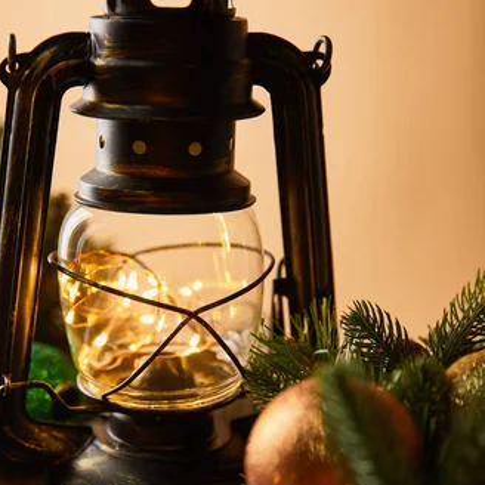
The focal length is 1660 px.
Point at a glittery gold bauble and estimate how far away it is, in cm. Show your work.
Location: (309, 448)
Endpoints: (247, 478), (402, 405)
Size in the image = √((402 - 247)² + (478 - 405)²) = 171 px
Physical size ≈ 5.7 cm
Distance = focal length · physical size / size in the image = 1660 · 5.7 / 171 = 55.3 cm
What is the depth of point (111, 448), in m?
0.67
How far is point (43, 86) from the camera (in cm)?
62.9
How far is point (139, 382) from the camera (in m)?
0.68
